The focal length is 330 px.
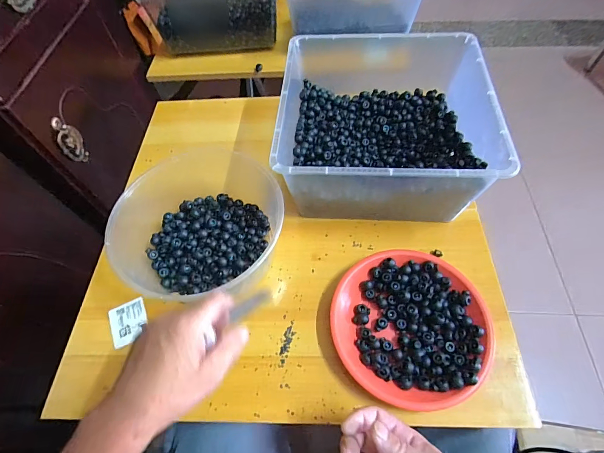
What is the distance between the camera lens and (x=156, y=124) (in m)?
0.648

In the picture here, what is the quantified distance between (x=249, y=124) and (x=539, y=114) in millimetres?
1392

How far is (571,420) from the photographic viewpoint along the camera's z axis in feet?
2.856

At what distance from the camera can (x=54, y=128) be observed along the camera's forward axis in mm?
531

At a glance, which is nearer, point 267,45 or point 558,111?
point 267,45

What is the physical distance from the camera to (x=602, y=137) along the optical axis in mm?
1218

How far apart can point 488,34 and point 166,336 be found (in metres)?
1.703

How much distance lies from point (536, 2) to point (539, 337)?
188.1cm

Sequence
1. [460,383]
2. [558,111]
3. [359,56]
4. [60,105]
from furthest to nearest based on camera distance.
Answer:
[558,111] → [359,56] → [60,105] → [460,383]

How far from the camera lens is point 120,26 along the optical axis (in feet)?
2.176

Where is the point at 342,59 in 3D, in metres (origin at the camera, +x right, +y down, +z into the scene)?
(0.088, -0.361, 0.716)

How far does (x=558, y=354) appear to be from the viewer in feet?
2.950

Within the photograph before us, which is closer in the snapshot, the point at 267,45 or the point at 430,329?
the point at 430,329

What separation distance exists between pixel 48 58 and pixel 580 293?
2242mm

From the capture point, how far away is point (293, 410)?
1.302 ft

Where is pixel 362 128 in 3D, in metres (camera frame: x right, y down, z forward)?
(0.106, -0.169, 0.573)

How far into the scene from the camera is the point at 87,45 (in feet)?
1.921

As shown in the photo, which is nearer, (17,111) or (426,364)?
(426,364)

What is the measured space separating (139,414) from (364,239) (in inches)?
14.12

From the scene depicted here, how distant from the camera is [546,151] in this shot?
1.481 metres

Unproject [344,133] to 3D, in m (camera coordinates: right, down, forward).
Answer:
(0.072, -0.158, 0.561)

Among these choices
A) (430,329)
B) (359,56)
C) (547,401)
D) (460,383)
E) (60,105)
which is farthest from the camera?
(547,401)

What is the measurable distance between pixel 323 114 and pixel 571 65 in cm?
123.6
